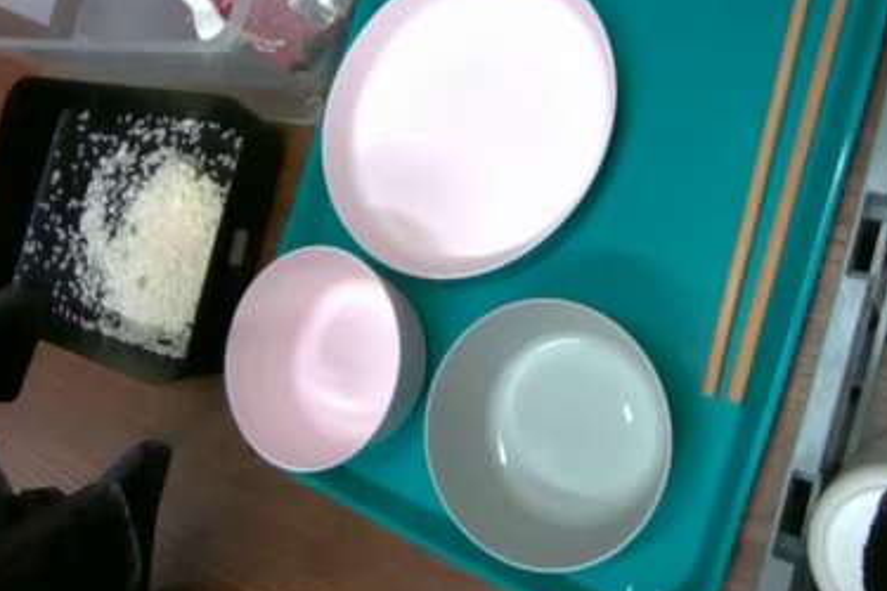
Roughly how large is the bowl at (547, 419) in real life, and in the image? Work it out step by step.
True size ≈ 12.3 cm
Edge pixels: (548, 301), (548, 570)
Size in pixels = 570 - 301 = 269 px
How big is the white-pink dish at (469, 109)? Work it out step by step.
True size ≈ 18.5 cm
Edge pixels: (353, 234), (587, 0)
Size in pixels = sqrt((587 - 353)^2 + (234 - 0)^2) = 331 px
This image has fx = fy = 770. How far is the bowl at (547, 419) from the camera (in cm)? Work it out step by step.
Depth = focal length * true size / size in pixels = 770 * 12.3 / 269 = 35.2 cm
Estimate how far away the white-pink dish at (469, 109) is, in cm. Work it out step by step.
Depth = focal length * true size / size in pixels = 770 * 18.5 / 331 = 43.0 cm
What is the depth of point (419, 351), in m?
0.420
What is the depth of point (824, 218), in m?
0.339
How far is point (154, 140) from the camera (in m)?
0.566
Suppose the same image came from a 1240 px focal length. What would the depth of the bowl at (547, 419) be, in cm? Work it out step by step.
Depth = focal length * true size / size in pixels = 1240 * 12.3 / 269 = 56.7 cm
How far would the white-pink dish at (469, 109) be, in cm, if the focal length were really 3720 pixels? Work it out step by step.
Depth = focal length * true size / size in pixels = 3720 * 18.5 / 331 = 207.9 cm
